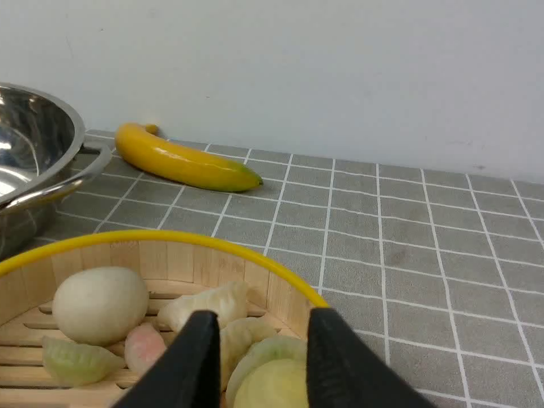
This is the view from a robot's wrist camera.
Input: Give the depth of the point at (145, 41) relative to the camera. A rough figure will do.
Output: 20 in
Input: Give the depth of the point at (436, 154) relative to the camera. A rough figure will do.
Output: 21 in
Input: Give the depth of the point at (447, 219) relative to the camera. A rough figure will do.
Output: 18 in
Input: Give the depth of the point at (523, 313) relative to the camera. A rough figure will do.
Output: 14 in
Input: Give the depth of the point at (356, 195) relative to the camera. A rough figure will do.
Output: 19 in
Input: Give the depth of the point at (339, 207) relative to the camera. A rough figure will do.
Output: 18 in
